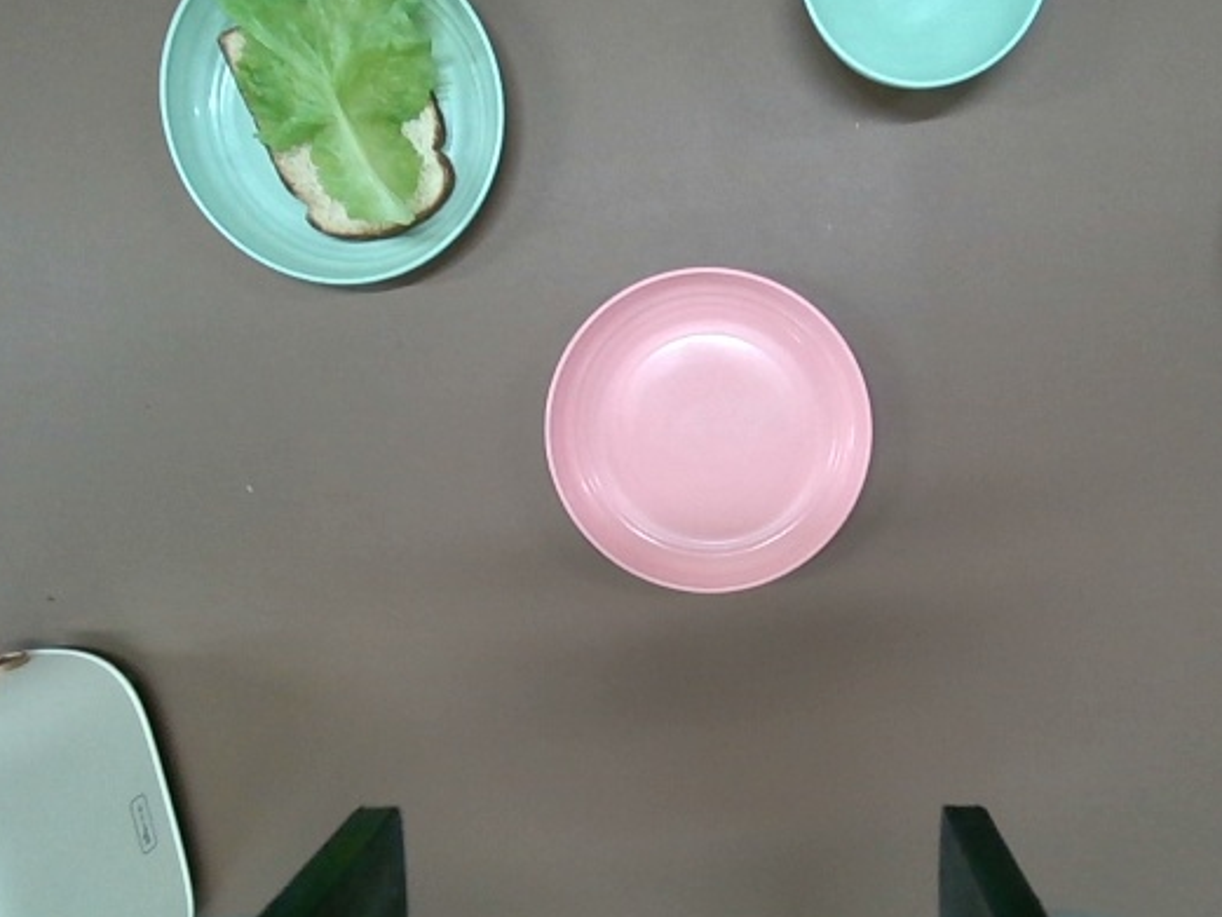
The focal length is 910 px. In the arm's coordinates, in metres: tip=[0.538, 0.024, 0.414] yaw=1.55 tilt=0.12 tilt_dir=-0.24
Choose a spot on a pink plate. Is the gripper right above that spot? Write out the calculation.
Pink plate: pixel (709, 430)
Going straight down, the gripper lands at: (732, 449)
Gap right in the image ≈ -0.014 m
Gap up in the image ≈ 0.013 m
Image right, in the arm's axes = (cos(yaw), sin(yaw)) = (cos(1.55), sin(1.55)) = (0.021, 1.000)
Image up, in the arm's axes = (-sin(yaw), cos(yaw)) = (-1.000, 0.021)
Move = gap right · image right + gap up · image up = -0.014 · (0.021, 1.000) + 0.013 · (-1.000, 0.021) = (-0.013, -0.014) m
Target = tip + move = (0.538, 0.024) + (-0.013, -0.014) = (0.525, 0.010) m
Length of the move = √((-0.013)² + (-0.014)²) = 0.019 m
Lined up (within 0.02 m)? 0.019 < 0.02, so yes
